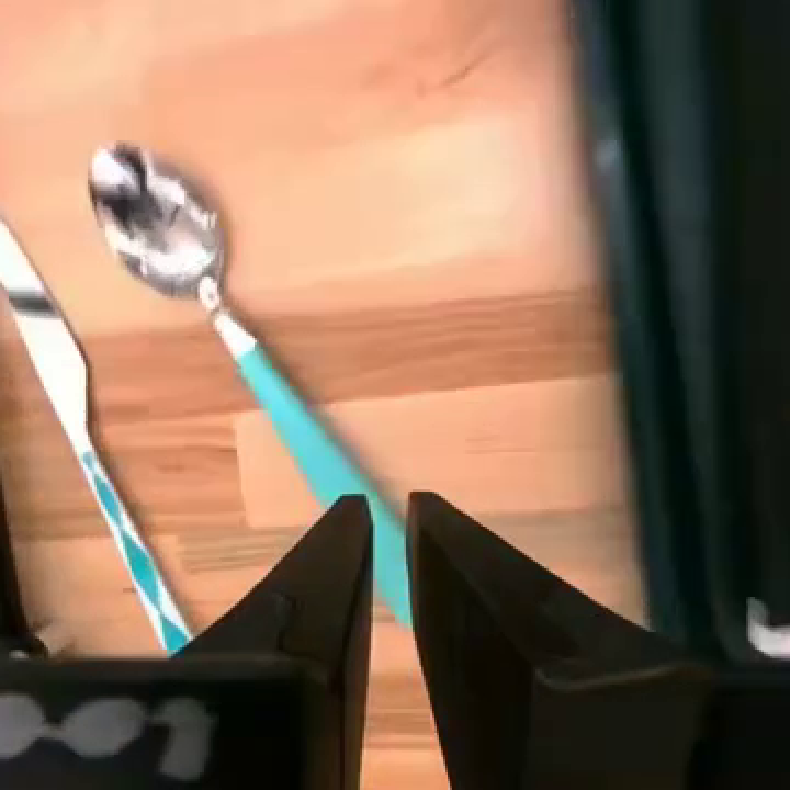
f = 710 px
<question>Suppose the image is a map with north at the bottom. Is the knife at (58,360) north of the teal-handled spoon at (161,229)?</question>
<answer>yes</answer>
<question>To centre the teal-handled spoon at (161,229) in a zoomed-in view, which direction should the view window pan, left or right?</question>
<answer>left</answer>
